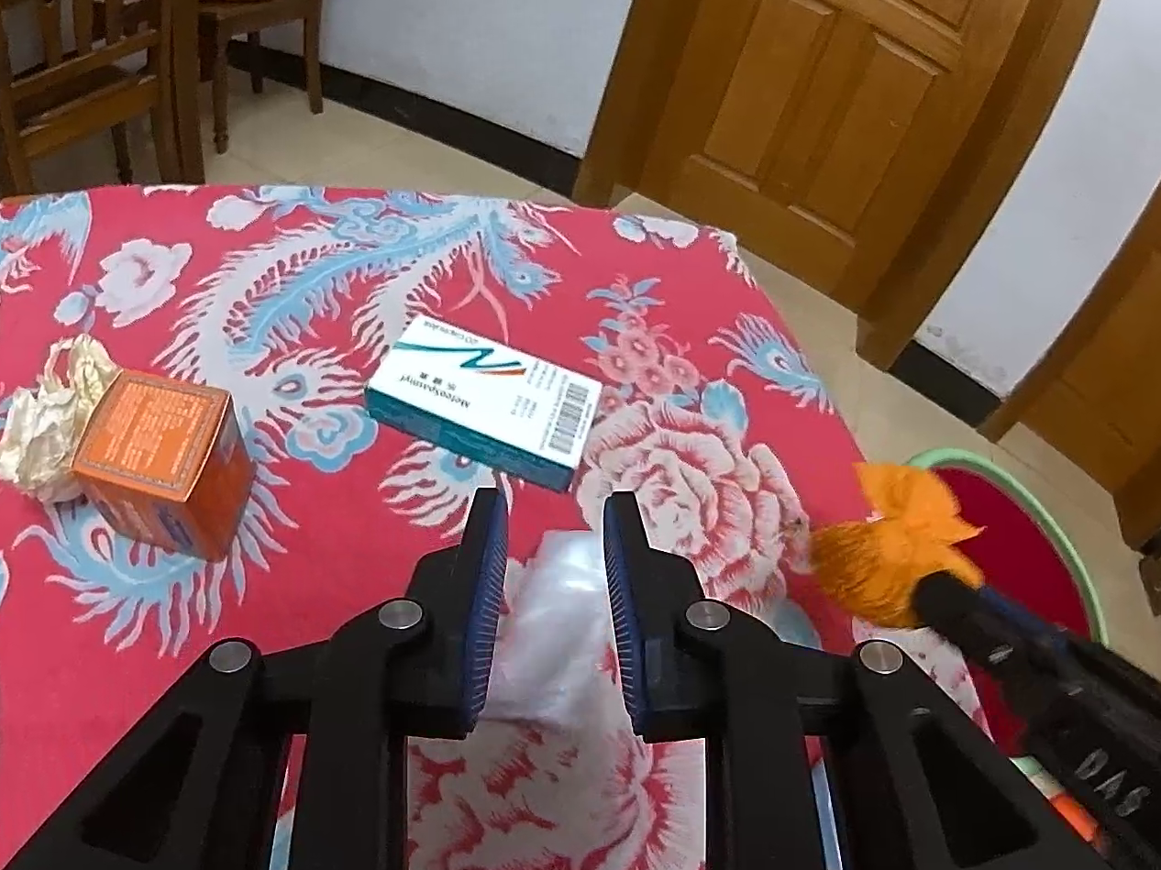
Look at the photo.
Where along the depth axis is the teal-white box @ [453, 388], counting from the camera? 22 centimetres
From where this photo was taken, how far away is the orange box @ [162, 462]? 14 centimetres
Could you tell me how far apart the orange box @ [162, 462] and the wrapper @ [86, 367] really are? 6 centimetres
The teal-white box @ [453, 388] — real length? 9 centimetres
Checking: how far is the wrapper @ [86, 367] from my camera right now? 16 centimetres
